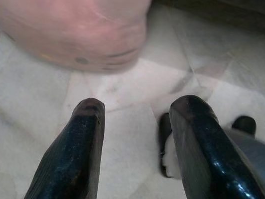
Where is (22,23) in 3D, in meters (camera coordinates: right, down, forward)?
(-0.228, -0.157, 0.399)

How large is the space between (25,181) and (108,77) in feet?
1.358

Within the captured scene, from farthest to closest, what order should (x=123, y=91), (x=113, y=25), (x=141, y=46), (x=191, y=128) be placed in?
1. (x=123, y=91)
2. (x=141, y=46)
3. (x=113, y=25)
4. (x=191, y=128)

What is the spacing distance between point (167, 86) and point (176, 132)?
514mm

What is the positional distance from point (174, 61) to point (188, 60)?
1.64 inches

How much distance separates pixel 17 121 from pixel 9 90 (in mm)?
99

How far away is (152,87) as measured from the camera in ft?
1.967

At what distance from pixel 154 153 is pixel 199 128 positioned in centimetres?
54.8

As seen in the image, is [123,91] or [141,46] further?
[123,91]

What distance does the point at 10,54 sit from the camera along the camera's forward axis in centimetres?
59.6

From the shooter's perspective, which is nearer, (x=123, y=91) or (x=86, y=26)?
(x=86, y=26)

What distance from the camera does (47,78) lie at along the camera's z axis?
0.597m

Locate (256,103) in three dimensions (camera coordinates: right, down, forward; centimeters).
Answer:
(36.5, 1.1, 60.5)

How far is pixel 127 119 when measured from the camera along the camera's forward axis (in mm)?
599

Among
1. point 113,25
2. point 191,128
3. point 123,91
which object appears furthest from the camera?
point 123,91

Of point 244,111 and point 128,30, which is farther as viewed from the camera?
point 244,111

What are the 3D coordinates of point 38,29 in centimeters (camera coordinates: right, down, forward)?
(-19.5, -14.4, 40.2)

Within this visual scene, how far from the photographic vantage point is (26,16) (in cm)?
37.9

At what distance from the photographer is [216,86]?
604 millimetres

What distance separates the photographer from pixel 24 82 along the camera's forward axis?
1.964ft

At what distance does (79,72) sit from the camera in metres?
0.596

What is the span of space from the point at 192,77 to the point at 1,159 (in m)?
0.641

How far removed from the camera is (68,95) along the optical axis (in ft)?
1.965
